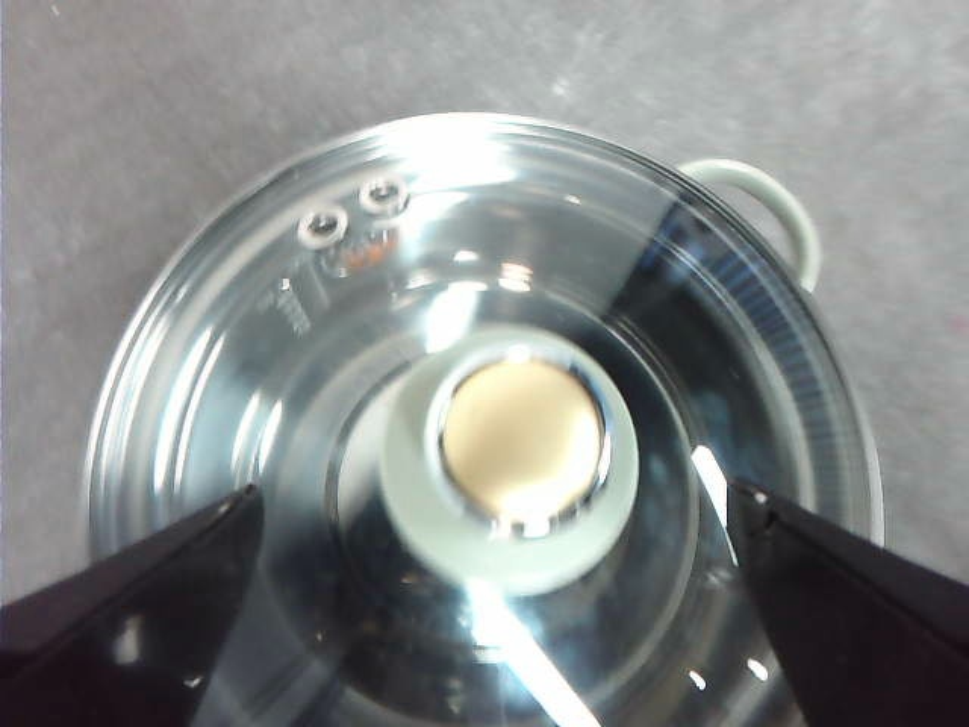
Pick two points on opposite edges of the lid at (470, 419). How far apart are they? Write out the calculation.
True span ≈ 24.3 cm
Edge pixels: (96, 419), (857, 419)
Span in pixels = 857 - 96 = 761 px
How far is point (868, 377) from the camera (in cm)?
38.5
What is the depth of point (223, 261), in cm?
23.2
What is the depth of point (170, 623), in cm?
9.8
